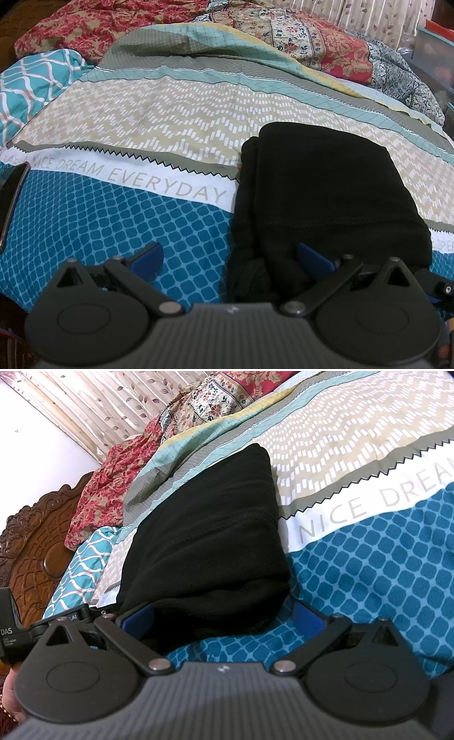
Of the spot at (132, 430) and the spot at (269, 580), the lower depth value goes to the spot at (269, 580).
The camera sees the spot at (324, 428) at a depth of 20.9 cm.
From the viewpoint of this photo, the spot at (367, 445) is 14.3 cm away.
